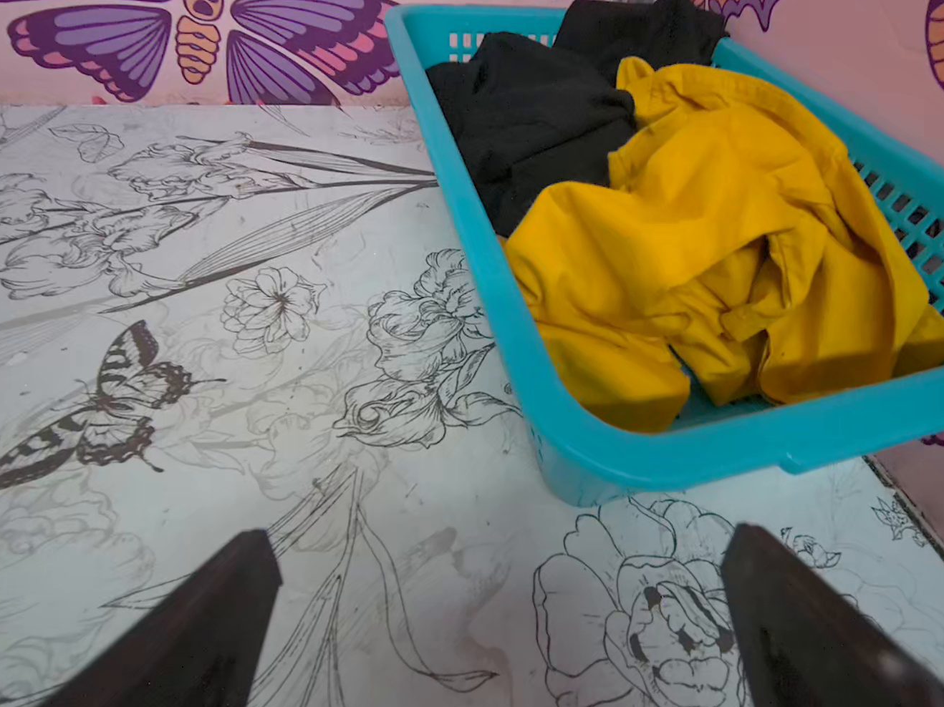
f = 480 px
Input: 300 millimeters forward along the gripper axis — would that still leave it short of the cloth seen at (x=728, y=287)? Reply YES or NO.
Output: NO
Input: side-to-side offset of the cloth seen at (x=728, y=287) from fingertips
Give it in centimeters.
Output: right: 11.6 centimeters
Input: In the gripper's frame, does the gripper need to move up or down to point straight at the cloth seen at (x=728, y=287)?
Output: down
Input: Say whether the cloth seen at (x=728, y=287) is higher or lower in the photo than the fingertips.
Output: higher
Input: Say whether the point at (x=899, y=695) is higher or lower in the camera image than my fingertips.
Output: lower
